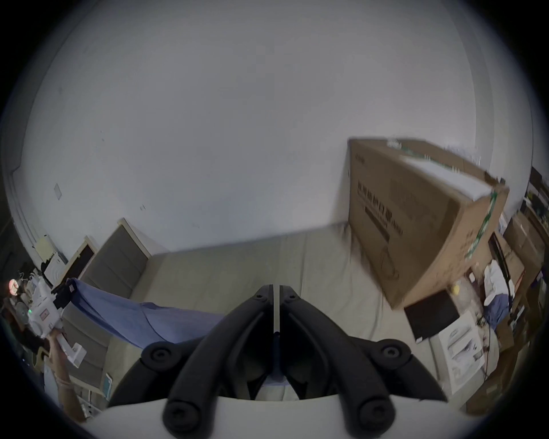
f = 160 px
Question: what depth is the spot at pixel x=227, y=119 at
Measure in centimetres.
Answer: 60.1 cm.

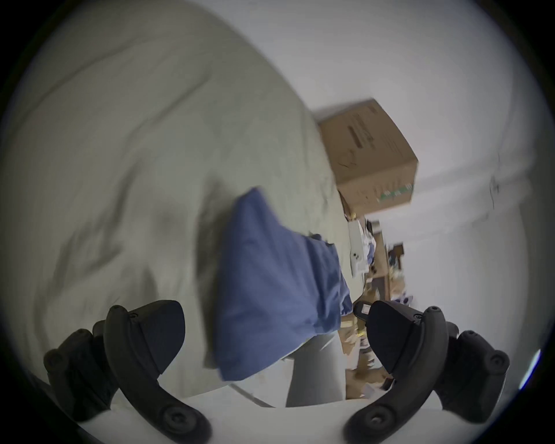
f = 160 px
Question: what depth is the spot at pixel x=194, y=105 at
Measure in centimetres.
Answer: 15.8 cm.

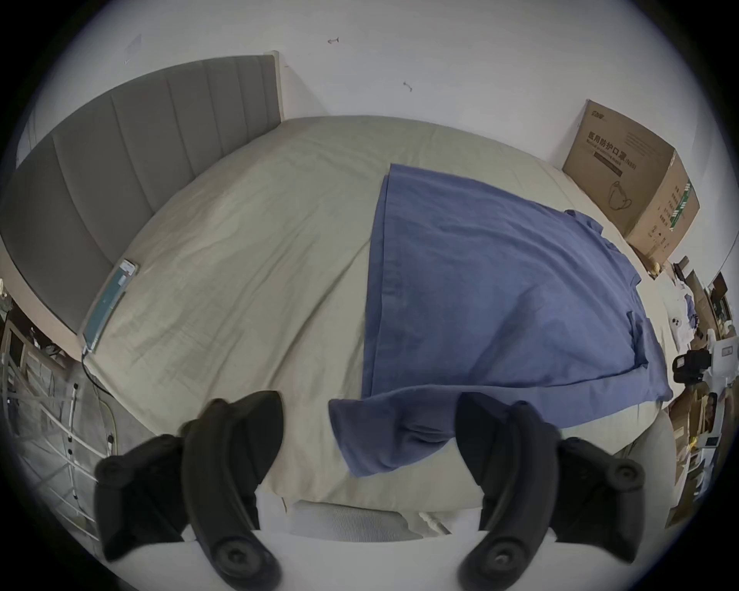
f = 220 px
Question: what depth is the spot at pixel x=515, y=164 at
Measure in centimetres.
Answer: 54.5 cm.

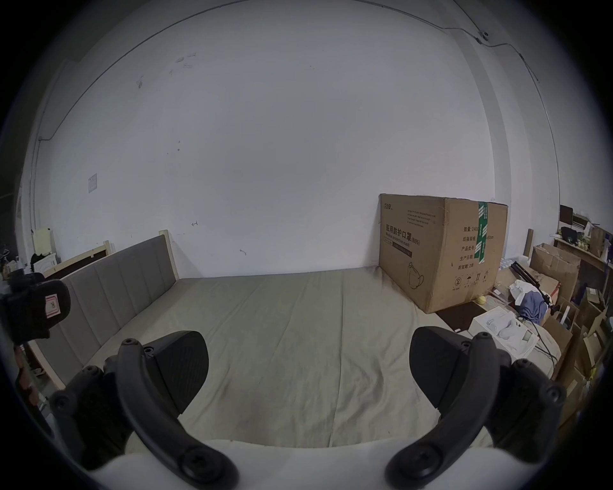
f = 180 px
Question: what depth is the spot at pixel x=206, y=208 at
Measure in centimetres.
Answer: 107.5 cm.

